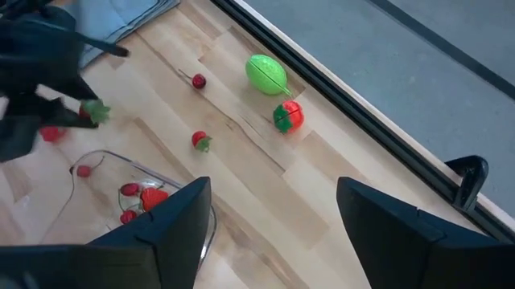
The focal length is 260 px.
Which has less clearance from the photo's bottom edge, the red berry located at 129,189 or the green fruit located at 263,68? Answer: the red berry
If the green fruit located at 263,68 and the red berry exchange spots in this image, where does the green fruit located at 263,68 sit relative to the red berry, left or right? Answer: left
Which side of the red berry do I nudge, left or right, so it ends up closer to the middle of the image? Answer: left
With columns numbered from the right edge, is the column shift that would bring the red strawberry located at 153,196 to the centre positive or negative? Answer: negative
If someone named the wrong side of the red strawberry located at 153,196 for the green fruit located at 263,68 from the camera's view, which side would the error say: right or left? Answer: left
